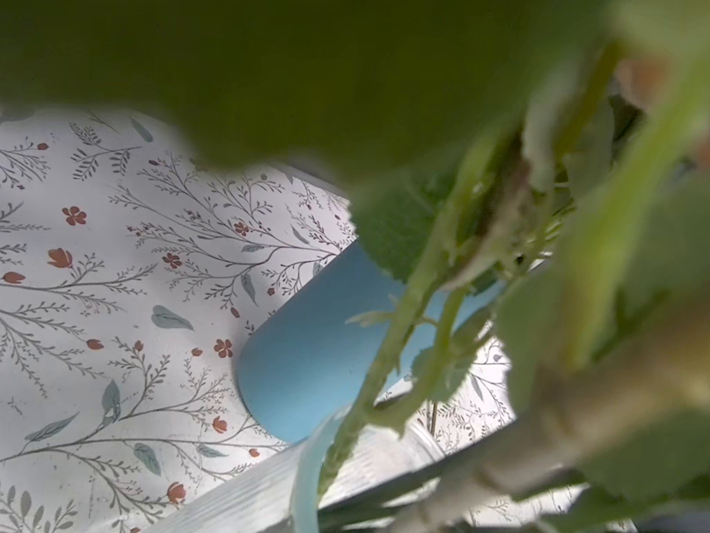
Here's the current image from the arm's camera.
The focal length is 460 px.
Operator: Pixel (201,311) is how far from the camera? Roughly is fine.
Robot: approx. 0.37 metres
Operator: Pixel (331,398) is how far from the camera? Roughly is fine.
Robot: approx. 0.31 metres
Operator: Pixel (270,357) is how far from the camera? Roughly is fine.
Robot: approx. 0.33 metres
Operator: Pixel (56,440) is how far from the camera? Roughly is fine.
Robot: approx. 0.26 metres
